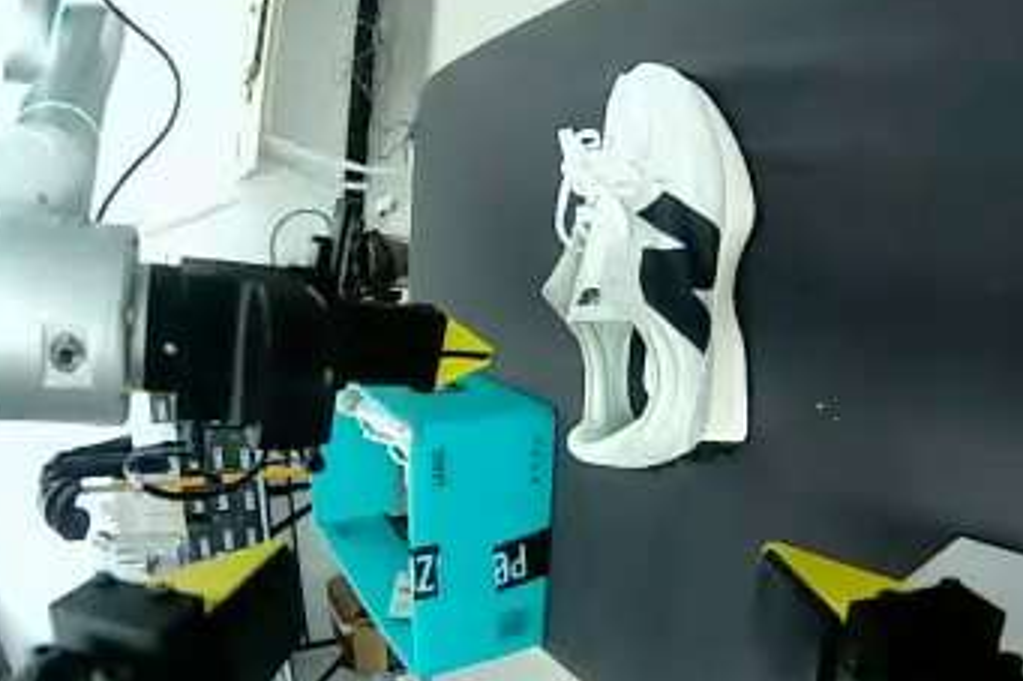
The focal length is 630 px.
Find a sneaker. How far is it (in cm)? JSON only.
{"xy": [655, 199], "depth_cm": 40.8}
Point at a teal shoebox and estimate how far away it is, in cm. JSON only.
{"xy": [448, 529], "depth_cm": 57.4}
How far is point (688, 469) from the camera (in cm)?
47.8
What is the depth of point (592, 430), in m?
0.426
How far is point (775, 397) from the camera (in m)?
0.405
